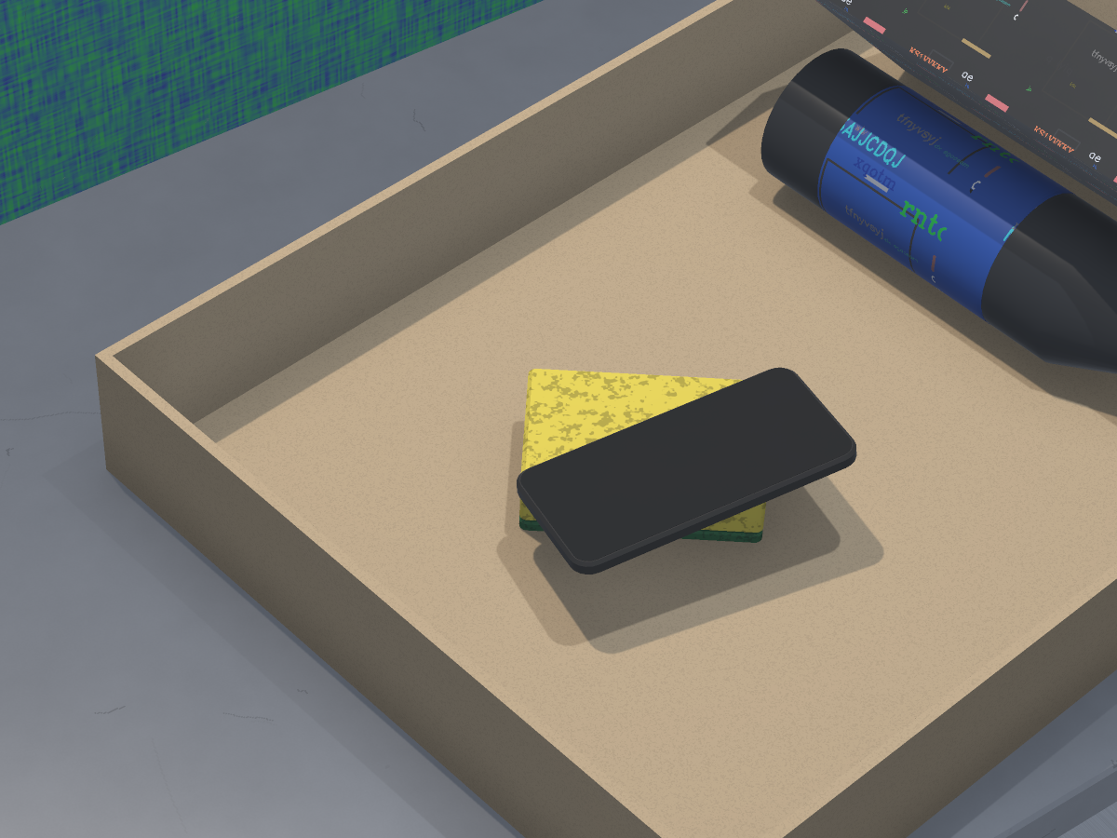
Q: How long does the phone @ (x=684, y=470) measure from end to end?
A: 0.15 metres end to end.
